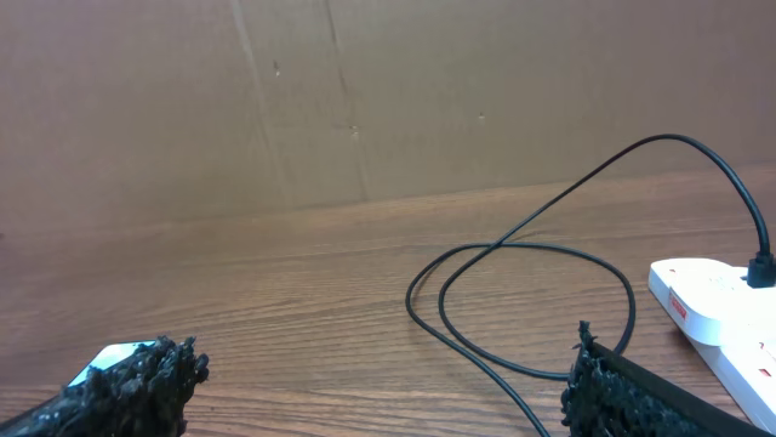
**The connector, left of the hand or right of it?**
right

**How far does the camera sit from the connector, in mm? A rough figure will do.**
253

